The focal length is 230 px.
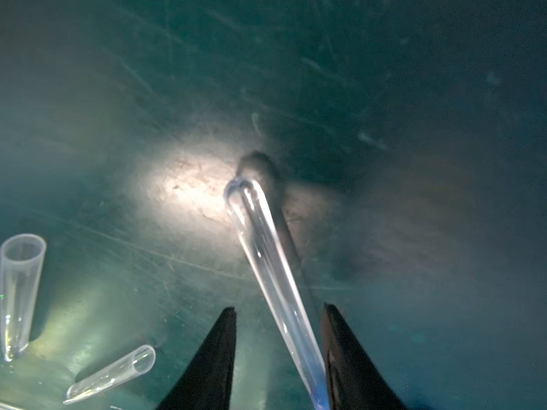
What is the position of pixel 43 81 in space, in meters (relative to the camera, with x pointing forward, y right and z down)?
(0.076, -0.078, -0.039)

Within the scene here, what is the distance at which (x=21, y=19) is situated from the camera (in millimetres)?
67

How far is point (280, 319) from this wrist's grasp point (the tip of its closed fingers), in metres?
0.020

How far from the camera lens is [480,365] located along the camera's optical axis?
0.123 meters

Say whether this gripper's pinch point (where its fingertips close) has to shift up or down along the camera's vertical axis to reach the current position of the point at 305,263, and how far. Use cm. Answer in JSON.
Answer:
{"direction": "up", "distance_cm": 2.1}

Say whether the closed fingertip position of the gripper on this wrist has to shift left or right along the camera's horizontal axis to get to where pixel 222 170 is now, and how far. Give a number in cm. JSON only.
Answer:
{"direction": "left", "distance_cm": 2.0}

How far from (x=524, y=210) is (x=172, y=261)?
0.462ft

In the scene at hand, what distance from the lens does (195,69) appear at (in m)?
0.068

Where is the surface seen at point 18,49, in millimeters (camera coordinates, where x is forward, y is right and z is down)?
(72, -82, -47)

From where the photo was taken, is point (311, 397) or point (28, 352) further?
point (28, 352)

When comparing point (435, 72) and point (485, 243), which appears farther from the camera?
point (485, 243)

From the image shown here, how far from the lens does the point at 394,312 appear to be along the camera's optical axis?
11.1 cm

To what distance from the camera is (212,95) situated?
7.1cm

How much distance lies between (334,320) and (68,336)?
20.2cm

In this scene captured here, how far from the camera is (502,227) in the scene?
3.17 inches

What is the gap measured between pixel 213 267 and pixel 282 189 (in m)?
0.054

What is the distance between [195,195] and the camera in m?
0.092

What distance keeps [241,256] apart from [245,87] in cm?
6.7

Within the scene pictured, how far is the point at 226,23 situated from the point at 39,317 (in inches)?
8.69

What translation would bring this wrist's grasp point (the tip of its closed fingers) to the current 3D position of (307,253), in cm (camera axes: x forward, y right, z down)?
(0.1, 1.3, -2.6)

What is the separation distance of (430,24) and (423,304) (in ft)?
0.335

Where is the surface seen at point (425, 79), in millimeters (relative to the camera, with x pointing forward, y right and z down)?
(61, 41, -32)

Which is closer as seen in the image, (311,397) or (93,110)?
(93,110)

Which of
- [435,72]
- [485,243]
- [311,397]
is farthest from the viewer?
[311,397]

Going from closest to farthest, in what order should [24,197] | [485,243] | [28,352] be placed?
1. [485,243]
2. [24,197]
3. [28,352]

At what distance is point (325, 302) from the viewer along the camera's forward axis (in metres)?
0.114

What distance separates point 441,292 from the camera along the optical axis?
101 millimetres
